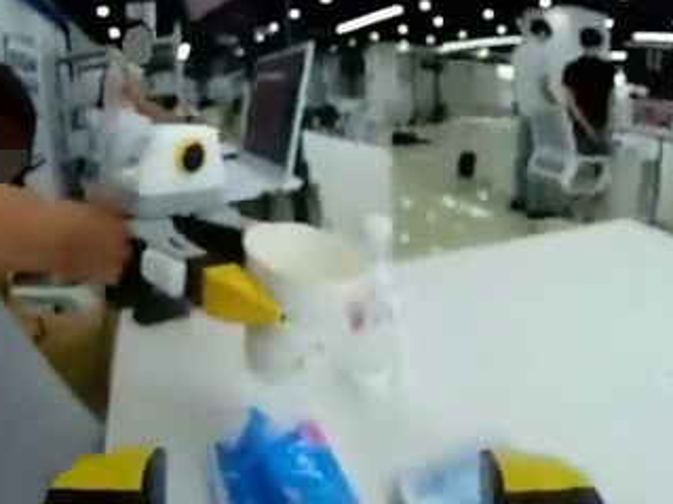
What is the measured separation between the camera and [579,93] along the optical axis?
279.4 centimetres

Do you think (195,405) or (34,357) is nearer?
(34,357)

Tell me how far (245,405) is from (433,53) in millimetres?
5355

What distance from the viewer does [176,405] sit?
0.434 metres

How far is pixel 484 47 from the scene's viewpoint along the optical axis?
482.8 centimetres

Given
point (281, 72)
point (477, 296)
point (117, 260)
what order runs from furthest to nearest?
point (281, 72)
point (477, 296)
point (117, 260)

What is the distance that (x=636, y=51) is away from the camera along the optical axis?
2.735m

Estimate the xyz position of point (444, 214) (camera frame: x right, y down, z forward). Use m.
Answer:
(1.006, -0.356, 4.103)

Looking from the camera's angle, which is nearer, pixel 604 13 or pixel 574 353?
pixel 574 353

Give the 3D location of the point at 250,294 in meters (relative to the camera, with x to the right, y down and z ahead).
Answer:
(-0.045, 0.022, 0.233)

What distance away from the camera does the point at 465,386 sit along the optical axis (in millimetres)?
454

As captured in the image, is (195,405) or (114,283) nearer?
(114,283)

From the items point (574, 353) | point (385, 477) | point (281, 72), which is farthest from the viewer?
point (281, 72)

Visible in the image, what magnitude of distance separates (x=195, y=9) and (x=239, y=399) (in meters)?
0.935

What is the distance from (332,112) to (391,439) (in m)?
5.234

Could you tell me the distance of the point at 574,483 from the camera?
0.081 metres

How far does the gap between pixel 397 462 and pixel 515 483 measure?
30.0 centimetres

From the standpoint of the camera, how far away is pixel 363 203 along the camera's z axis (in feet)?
7.581

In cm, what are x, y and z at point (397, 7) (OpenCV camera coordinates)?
(76.7, -297.0, 484.3)

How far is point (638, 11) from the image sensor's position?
3883 mm

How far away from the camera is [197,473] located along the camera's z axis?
1.129 feet

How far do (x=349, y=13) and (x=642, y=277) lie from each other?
516.1 cm

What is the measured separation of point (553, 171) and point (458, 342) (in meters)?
2.785
